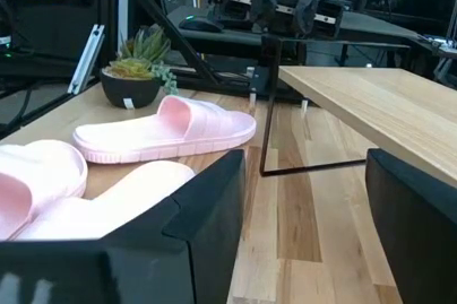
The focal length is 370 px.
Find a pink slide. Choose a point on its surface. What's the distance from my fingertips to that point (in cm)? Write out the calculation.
Where the fingertips would meet: at (311, 165), depth ≈ 10.9 cm
Pink slide: at (192, 128), depth ≈ 49.1 cm
Forward = object depth - fingertip depth = 49.1 - 10.9 = 38.2 cm
Right of the fingertips ≈ -12.2 cm
Down from the fingertips ≈ 1.6 cm
Straight-line distance = √(forward² + right² + down²) = √(38.2² + (-12.2)² + 1.6²) = 40.1 cm
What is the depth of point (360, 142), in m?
0.63
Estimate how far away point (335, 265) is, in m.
0.35
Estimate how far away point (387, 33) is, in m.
1.10
